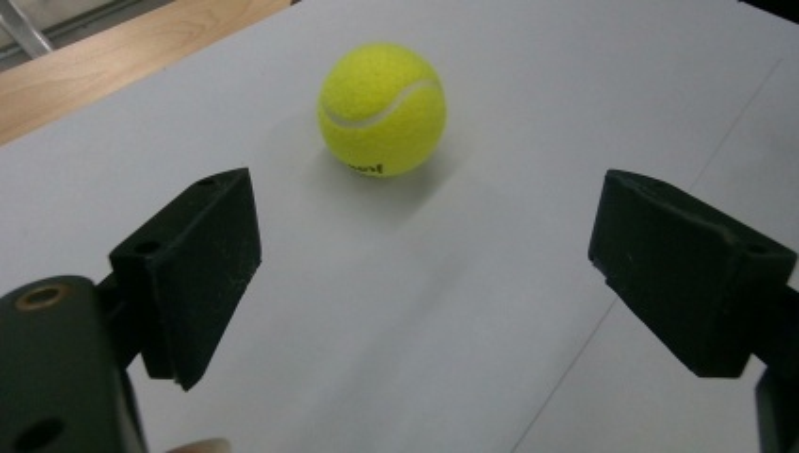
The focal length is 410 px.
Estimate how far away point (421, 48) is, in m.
0.294
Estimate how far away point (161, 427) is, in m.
0.161
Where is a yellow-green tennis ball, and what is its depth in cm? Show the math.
Pixel: (381, 110)
Edges: (352, 168), (411, 52)
Apparent size = √((411 - 352)² + (168 - 52)²) = 130 px
True size ≈ 6.1 cm
Distance = focal length · true size / apparent size = 410 · 6.1 / 130 = 19.2 cm
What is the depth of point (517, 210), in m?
0.224
